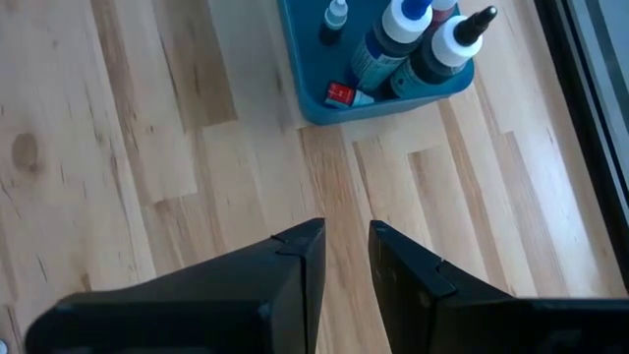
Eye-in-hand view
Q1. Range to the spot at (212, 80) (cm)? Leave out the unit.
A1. 26.0

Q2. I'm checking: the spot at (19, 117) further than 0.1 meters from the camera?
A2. yes

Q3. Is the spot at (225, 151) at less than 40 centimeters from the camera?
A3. yes

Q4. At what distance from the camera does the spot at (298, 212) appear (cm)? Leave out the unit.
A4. 26.1

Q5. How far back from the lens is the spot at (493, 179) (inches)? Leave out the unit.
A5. 11.6

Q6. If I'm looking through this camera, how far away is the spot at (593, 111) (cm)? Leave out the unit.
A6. 30.1

